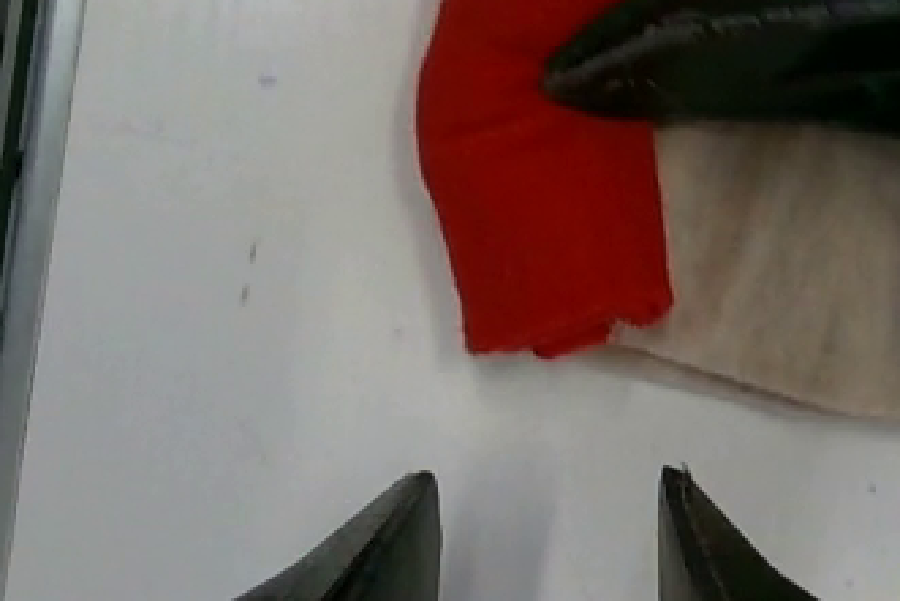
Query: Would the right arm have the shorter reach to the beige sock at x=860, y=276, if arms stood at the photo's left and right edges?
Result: Yes
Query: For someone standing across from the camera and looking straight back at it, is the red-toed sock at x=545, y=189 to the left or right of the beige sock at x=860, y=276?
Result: Right
